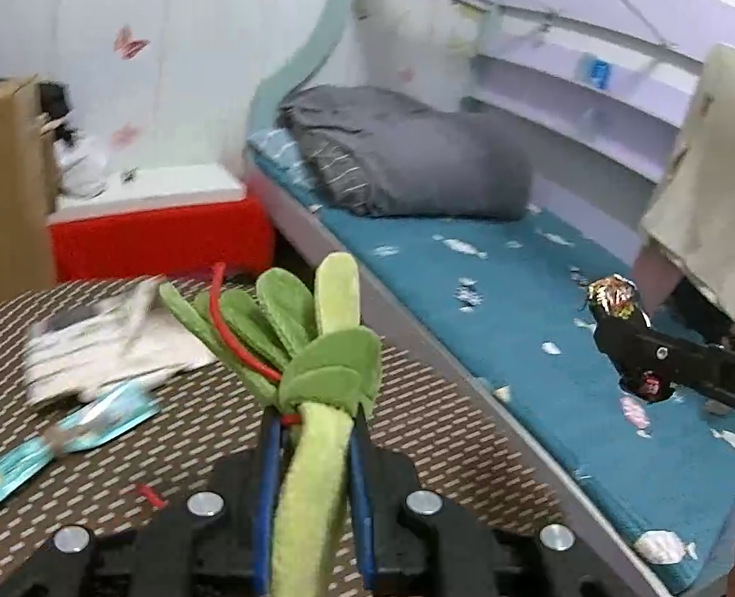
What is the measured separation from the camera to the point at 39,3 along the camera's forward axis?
882 millimetres

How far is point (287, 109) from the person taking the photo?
5.158ft

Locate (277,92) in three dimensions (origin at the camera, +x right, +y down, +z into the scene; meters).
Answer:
(-0.337, -0.825, 1.584)

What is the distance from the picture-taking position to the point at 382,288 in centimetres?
107.9

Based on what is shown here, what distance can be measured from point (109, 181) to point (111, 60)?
45.0cm

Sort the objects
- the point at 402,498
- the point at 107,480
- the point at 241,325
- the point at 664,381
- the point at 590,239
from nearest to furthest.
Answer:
the point at 402,498 → the point at 241,325 → the point at 664,381 → the point at 107,480 → the point at 590,239

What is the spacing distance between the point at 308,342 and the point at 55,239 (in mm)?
1333

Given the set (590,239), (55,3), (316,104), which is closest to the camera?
(55,3)

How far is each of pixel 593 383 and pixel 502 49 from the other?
1.769m

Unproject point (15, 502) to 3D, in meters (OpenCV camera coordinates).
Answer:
(-0.206, 0.123, 0.177)

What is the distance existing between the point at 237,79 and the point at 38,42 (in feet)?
2.565

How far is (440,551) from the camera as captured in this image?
0.061 metres

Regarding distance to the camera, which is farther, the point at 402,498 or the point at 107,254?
the point at 107,254

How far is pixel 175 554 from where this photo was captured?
0.183 feet

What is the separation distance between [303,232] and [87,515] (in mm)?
1243

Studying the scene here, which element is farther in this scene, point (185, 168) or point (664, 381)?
point (185, 168)

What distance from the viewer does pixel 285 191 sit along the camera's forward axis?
4.763ft

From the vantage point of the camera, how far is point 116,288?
0.361 meters

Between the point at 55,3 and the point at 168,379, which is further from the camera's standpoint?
the point at 55,3

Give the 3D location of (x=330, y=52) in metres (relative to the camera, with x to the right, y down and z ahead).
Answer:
(-0.125, -1.022, 1.607)

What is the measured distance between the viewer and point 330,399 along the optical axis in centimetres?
10.8

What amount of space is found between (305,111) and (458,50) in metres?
0.993

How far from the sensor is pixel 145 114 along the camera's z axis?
1361mm
